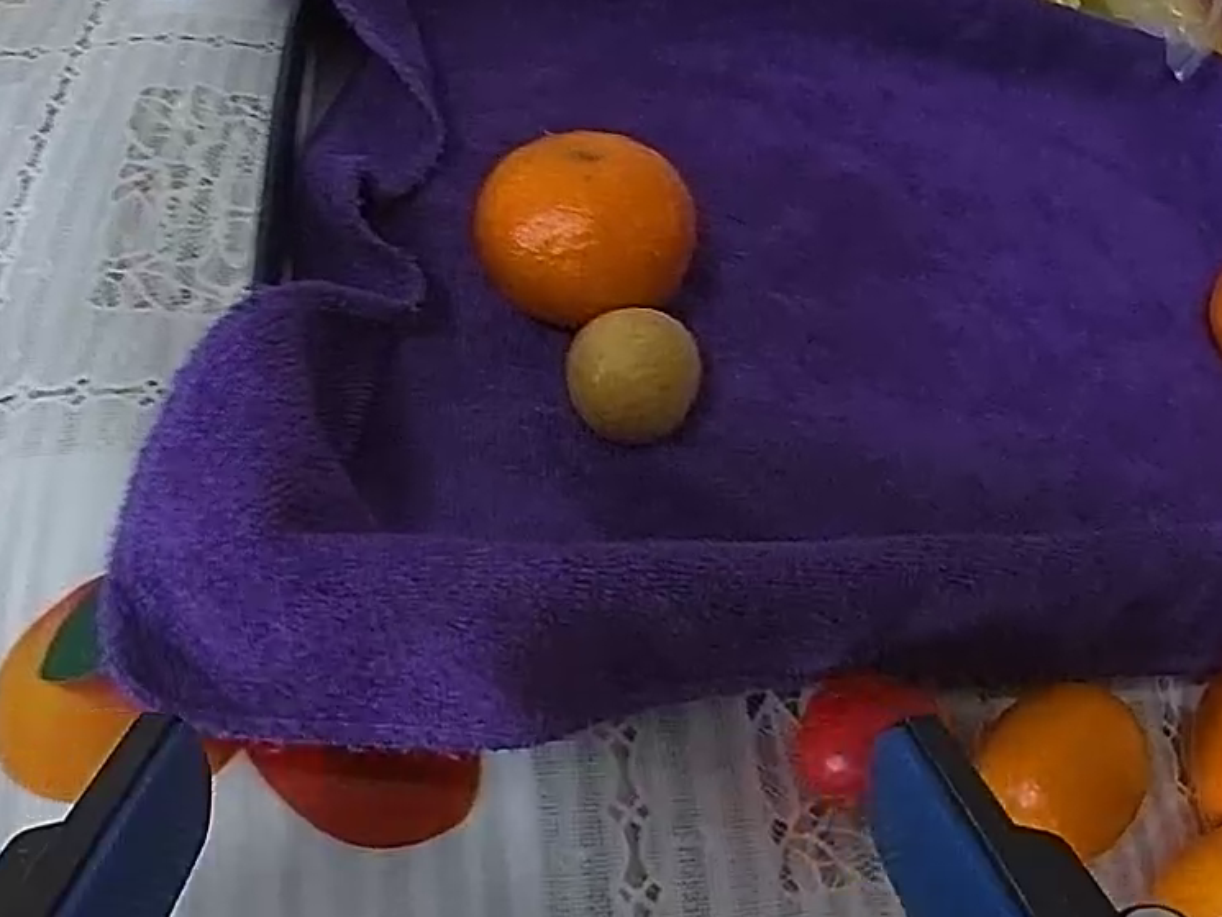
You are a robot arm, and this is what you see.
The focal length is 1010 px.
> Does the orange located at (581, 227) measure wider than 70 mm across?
No.
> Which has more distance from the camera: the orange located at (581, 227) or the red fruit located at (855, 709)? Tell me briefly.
My answer is the orange.
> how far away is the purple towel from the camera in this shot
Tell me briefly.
Roughly 206 mm from the viewpoint.
